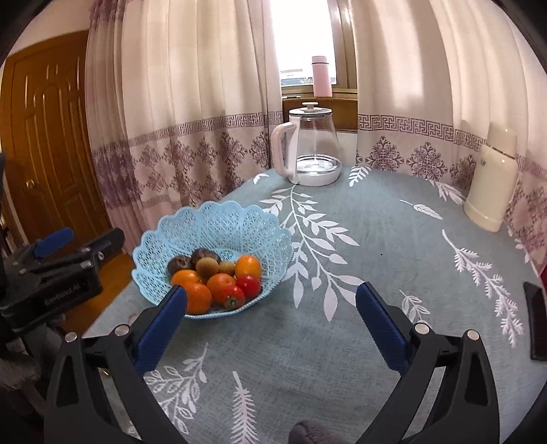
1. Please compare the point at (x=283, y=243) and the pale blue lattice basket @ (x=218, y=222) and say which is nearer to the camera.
the point at (x=283, y=243)
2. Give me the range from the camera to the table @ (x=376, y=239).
0.327 m
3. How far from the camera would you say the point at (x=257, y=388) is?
0.160 m
